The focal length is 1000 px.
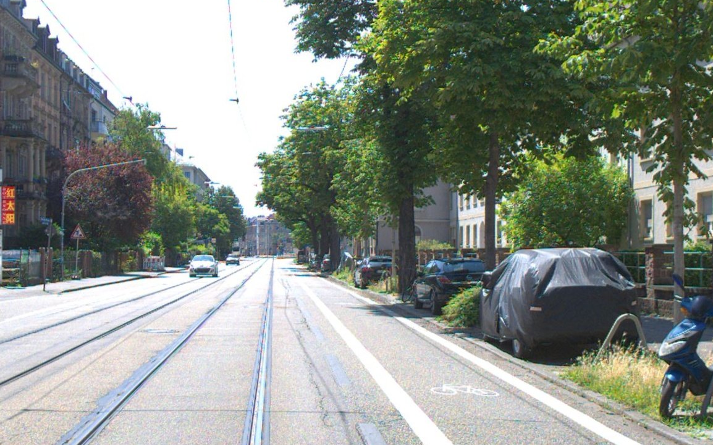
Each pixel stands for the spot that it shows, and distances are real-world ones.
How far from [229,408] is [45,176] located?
59.0m

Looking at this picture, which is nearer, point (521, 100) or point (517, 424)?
point (517, 424)

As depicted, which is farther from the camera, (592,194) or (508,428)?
(592,194)

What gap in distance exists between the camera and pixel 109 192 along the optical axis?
222ft

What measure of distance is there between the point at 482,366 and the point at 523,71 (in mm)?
8126

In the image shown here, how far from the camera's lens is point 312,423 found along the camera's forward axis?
9.15 metres

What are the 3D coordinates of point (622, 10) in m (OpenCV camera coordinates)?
(3.54, -2.70, 13.58)

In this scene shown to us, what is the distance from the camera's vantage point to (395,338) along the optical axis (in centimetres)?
1930

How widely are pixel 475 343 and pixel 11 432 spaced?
11.8 meters

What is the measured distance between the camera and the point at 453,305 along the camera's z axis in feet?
75.9

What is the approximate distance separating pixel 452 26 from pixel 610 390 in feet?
36.5

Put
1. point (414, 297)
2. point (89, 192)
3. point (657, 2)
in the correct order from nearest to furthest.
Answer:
point (657, 2)
point (414, 297)
point (89, 192)

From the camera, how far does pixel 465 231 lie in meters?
77.8

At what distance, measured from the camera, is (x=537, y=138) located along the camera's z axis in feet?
70.9

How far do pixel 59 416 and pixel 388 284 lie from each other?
30928mm

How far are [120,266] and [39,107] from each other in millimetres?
12759

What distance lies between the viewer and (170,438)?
8199mm

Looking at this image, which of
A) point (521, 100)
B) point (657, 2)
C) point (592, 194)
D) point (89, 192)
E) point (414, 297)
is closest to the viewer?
point (657, 2)

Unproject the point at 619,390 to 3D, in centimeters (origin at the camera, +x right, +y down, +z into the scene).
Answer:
(300, 184, 1153)

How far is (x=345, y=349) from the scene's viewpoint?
16509mm

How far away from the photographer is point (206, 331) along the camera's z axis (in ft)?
64.5

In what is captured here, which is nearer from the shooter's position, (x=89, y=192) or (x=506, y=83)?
(x=506, y=83)

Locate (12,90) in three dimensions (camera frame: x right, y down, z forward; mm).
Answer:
(-21634, -7911, 61906)
